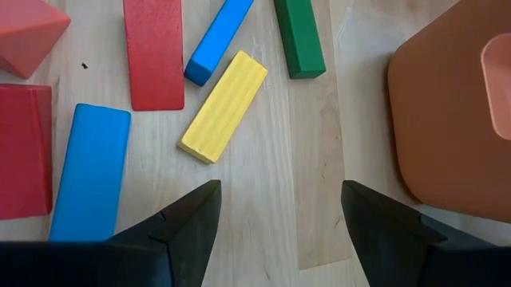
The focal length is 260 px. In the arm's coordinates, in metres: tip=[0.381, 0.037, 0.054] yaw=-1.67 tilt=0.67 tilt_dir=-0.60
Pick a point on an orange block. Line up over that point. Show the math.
Orange block: at (34, 23)
Going straight down, the gripper lands at: (239, 191)
Gap right in the picture: about -0.110 m
Gap up in the picture: about 0.076 m
Picture right, in the arm's axes = (cos(yaw), sin(yaw)) = (cos(-1.67), sin(-1.67)) = (-0.099, -0.995)
Picture up, in the arm's axes = (-sin(yaw), cos(yaw)) = (0.995, -0.099)
Move = gap right * picture right + gap up * picture up = -0.110 * (-0.099, -0.995) + 0.076 * (0.995, -0.099) = (0.087, 0.102) m
New position = tip + move = (0.381, 0.037) + (0.087, 0.102) = (0.468, 0.139) m
Length of the move = sqrt(0.087^2 + 0.102^2) = 0.134 m
Lined up before the move (within 0.02 m)? 0.134 >= 0.02, so no
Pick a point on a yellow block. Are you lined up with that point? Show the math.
Yellow block: at (206, 138)
Going straight down, the gripper lands at: (239, 191)
Gap right in the picture: about -0.025 m
Gap up in the picture: about 0.029 m
Picture right, in the arm's axes = (cos(yaw), sin(yaw)) = (cos(-1.67), sin(-1.67)) = (-0.099, -0.995)
Picture up, in the arm's axes = (-sin(yaw), cos(yaw)) = (0.995, -0.099)
Move = gap right * picture right + gap up * picture up = -0.025 * (-0.099, -0.995) + 0.029 * (0.995, -0.099) = (0.031, 0.022) m
New position = tip + move = (0.381, 0.037) + (0.031, 0.022) = (0.412, 0.059) m
Length of the move = sqrt(0.031^2 + 0.022^2) = 0.038 m
Lined up (within 0.02 m)? 0.038 >= 0.02, so no
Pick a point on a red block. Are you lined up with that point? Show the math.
Red block: at (152, 15)
Going straight down, the gripper lands at: (239, 191)
Gap right in the picture: about -0.059 m
Gap up in the picture: about 0.091 m
Picture right, in the arm's axes = (cos(yaw), sin(yaw)) = (cos(-1.67), sin(-1.67)) = (-0.099, -0.995)
Picture up, in the arm's axes = (-sin(yaw), cos(yaw)) = (0.995, -0.099)
Move = gap right * picture right + gap up * picture up = -0.059 * (-0.099, -0.995) + 0.091 * (0.995, -0.099) = (0.096, 0.050) m
New position = tip + move = (0.381, 0.037) + (0.096, 0.050) = (0.477, 0.087) m
Length of the move = sqrt(0.096^2 + 0.050^2) = 0.108 m
Lined up (within 0.02 m)? 0.108 >= 0.02, so no
